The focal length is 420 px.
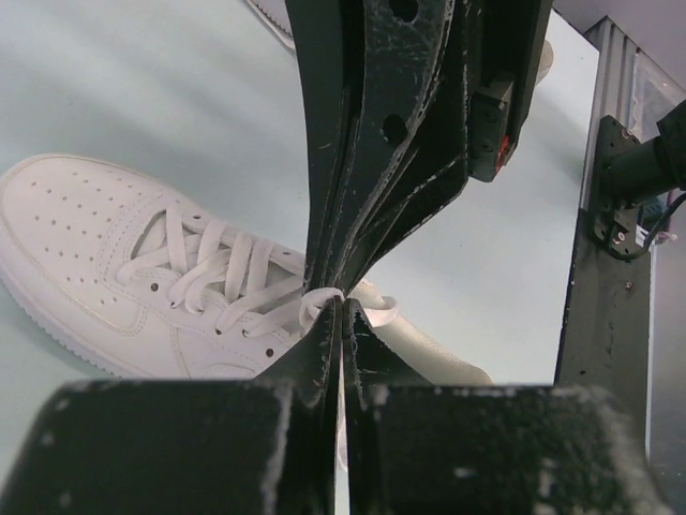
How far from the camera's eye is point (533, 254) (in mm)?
419

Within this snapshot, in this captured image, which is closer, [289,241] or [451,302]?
[289,241]

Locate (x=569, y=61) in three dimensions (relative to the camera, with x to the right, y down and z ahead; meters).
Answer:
(0.300, -0.268, 0.559)

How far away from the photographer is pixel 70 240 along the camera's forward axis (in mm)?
201

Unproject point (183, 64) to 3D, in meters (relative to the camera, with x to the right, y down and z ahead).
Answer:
(-0.123, -0.148, 0.314)

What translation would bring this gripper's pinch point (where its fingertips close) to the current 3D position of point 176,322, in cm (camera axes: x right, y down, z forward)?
(-7.9, 1.1, 4.8)

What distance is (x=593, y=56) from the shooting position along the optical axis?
0.592 m

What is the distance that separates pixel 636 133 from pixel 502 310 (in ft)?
1.291

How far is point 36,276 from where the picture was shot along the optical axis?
0.202 meters

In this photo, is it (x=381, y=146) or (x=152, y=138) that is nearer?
(x=381, y=146)

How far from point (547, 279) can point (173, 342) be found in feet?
1.178

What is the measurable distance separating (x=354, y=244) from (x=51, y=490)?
4.80 inches

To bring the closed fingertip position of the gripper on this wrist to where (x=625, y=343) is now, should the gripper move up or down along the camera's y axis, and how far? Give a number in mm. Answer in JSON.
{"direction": "down", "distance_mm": 70}

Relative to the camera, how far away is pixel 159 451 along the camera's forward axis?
0.031 m

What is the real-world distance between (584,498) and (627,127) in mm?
687

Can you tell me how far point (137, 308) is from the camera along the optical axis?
0.200 meters

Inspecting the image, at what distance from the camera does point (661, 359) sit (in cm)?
45.7

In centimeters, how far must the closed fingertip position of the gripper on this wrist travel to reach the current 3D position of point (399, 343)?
9.2

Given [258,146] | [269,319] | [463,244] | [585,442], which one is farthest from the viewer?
[463,244]

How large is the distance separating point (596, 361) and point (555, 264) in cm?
10.2

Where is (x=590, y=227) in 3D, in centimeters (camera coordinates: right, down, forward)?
(27.2, -3.6, 46.5)

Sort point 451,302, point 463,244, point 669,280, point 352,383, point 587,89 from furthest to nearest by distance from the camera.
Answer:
point 587,89, point 669,280, point 463,244, point 451,302, point 352,383

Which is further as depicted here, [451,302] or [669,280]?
[669,280]

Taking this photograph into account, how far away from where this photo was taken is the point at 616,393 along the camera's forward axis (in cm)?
41.1

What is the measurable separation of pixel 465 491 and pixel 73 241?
22.3 cm

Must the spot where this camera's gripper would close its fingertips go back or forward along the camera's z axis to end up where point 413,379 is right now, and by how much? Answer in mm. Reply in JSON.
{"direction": "back", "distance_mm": 70}

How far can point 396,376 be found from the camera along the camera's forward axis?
0.083m
